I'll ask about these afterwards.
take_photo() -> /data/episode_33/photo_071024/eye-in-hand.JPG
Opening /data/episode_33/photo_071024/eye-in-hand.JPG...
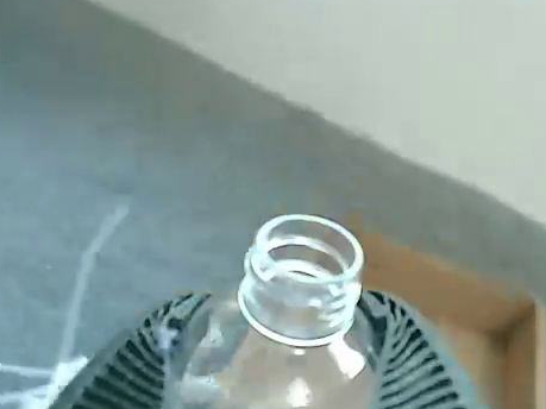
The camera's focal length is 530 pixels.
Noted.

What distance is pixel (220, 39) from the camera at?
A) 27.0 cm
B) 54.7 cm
B
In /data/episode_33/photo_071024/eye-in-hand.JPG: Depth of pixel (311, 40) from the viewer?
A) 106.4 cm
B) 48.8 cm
B
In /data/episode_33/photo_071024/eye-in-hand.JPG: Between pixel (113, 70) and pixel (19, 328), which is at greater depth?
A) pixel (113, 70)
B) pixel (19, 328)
A
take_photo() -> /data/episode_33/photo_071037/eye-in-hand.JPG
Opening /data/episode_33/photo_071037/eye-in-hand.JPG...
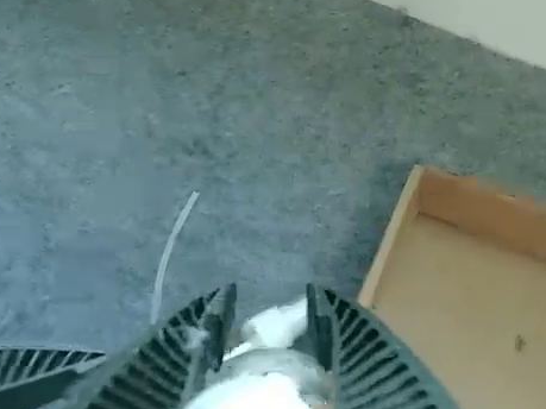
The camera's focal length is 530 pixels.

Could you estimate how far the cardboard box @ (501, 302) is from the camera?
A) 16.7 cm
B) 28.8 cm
B
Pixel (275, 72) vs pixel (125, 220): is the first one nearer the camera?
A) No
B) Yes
A
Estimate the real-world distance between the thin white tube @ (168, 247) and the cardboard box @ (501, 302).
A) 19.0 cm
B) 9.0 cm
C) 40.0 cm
A
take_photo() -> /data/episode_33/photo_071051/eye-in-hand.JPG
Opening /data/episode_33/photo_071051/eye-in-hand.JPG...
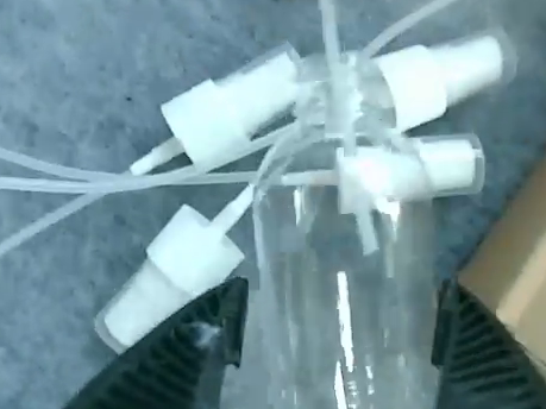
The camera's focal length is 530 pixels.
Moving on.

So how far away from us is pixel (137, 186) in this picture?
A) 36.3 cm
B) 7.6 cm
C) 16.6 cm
C
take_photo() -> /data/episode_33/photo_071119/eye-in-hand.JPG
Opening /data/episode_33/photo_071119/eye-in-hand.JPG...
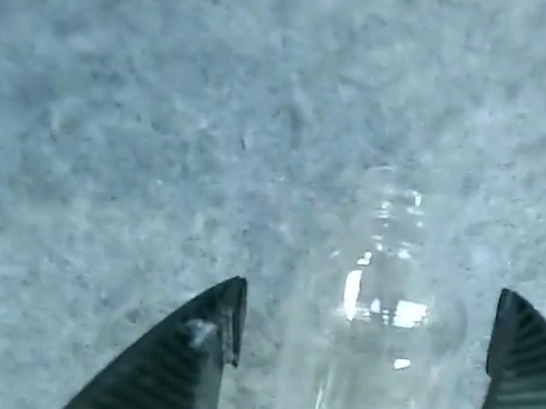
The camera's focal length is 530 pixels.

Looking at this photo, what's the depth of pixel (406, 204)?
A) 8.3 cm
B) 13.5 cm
B
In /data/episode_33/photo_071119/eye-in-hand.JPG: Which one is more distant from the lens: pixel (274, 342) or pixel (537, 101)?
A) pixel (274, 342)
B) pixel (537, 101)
A
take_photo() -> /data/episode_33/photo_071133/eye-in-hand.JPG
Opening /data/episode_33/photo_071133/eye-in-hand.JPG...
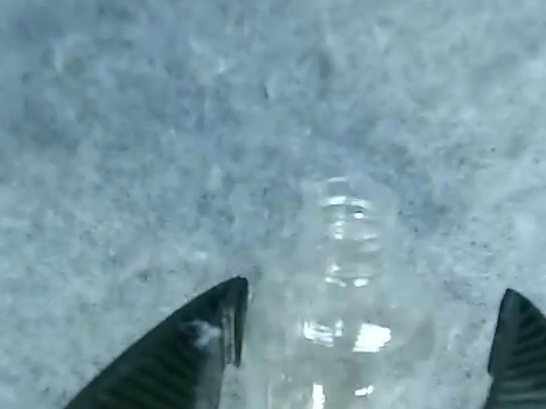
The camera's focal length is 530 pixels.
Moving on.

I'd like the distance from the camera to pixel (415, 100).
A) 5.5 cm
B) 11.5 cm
B
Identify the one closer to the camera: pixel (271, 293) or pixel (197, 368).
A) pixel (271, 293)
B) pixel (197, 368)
B
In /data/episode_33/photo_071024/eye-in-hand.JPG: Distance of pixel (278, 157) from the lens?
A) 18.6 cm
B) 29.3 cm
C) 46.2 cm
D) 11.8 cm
C
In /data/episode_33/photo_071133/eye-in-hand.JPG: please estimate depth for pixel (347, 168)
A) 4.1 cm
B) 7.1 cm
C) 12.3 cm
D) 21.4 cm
C
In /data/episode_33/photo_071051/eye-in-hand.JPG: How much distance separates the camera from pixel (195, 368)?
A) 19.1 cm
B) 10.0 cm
B
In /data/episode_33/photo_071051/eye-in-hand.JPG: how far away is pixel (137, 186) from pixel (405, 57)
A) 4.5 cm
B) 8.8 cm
B
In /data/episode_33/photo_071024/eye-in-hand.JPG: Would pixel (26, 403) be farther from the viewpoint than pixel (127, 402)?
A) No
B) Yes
B
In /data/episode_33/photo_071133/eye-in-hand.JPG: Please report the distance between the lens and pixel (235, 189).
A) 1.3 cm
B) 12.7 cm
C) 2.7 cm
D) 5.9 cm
B
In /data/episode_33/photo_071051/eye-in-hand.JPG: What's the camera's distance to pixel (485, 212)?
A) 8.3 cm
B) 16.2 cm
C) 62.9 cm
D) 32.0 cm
B
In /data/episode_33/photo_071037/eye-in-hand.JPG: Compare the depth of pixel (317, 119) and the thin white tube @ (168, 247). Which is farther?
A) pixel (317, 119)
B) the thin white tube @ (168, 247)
A
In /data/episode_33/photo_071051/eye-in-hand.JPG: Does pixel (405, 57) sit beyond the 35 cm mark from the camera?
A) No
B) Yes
A
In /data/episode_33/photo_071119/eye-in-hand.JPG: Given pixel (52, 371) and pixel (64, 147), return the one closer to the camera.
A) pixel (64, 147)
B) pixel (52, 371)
A
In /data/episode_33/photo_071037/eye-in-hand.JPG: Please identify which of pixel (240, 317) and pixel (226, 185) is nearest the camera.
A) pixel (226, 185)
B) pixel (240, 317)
B
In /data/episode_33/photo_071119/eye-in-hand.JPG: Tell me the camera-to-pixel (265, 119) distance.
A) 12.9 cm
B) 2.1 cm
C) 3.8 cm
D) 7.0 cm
A
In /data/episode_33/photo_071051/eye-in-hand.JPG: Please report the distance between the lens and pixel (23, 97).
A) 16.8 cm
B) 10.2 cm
A
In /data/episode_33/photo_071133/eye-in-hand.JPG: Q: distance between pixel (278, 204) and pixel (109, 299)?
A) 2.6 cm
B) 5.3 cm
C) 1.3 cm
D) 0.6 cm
B
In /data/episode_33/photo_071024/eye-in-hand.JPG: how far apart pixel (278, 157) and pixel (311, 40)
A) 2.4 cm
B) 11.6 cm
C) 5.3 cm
B
